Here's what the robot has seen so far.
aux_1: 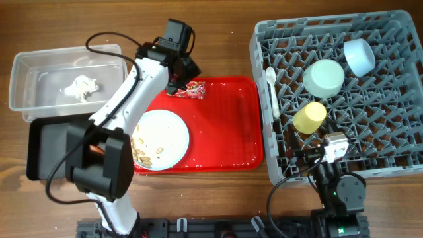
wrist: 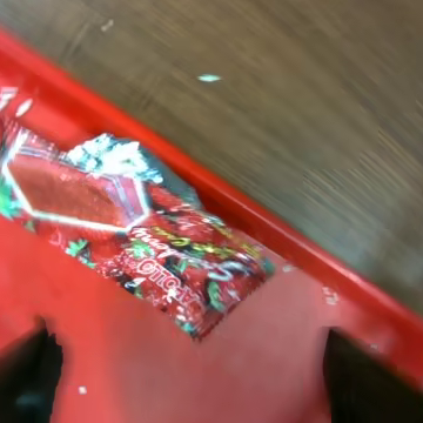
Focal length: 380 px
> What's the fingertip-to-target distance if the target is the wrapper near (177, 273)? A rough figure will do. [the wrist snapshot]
~3 inches.
